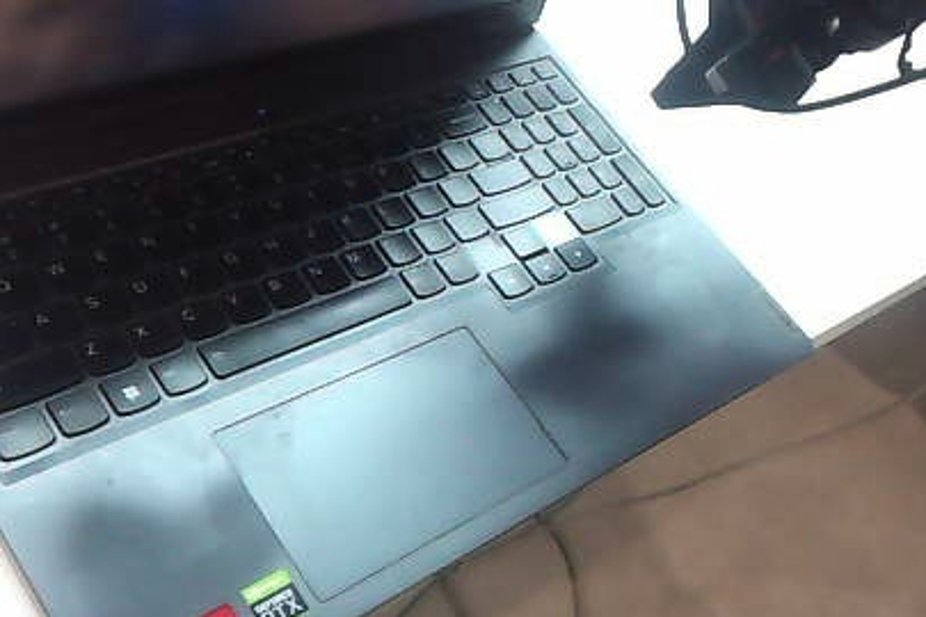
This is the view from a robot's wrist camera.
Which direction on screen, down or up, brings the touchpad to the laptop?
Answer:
Up
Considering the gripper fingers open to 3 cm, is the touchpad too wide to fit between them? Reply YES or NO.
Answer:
YES
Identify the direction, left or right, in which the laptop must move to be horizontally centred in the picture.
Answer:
Right
